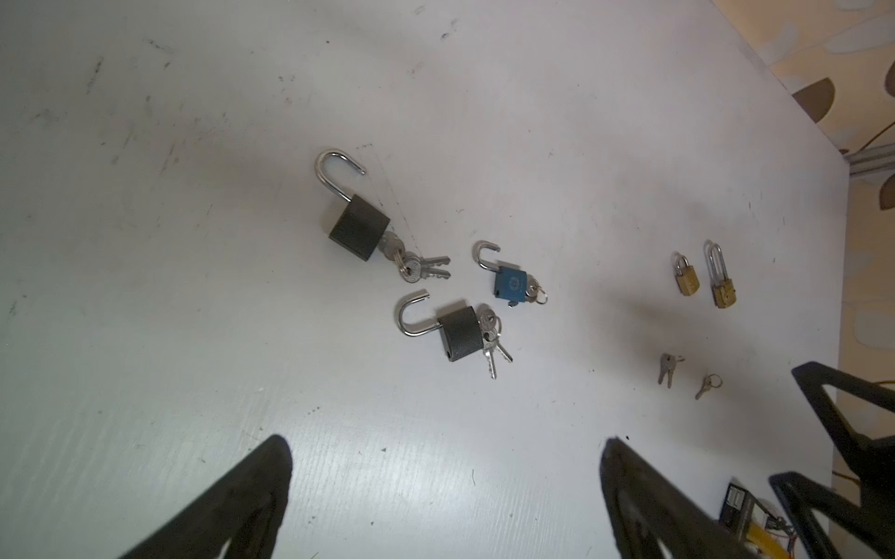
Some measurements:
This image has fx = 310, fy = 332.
In standard pixel coordinates, does the key at pixel <669, 362> have a larger x-coordinate than the small blue padlock at pixel <517, 288>?
Answer: yes
If the image is given a quarter turn counterclockwise, would the long-shackled brass padlock at pixel <722, 284> end up above or below the small blue padlock at pixel <517, 288>?
Answer: above
If I add a logo on one half, which half keeps it off the long-shackled brass padlock at pixel <722, 284>, right or left?
Answer: left
In the camera's view, would moving the gripper a little to the right bring it sideways nearer to the key at pixel <669, 362>?
Answer: yes
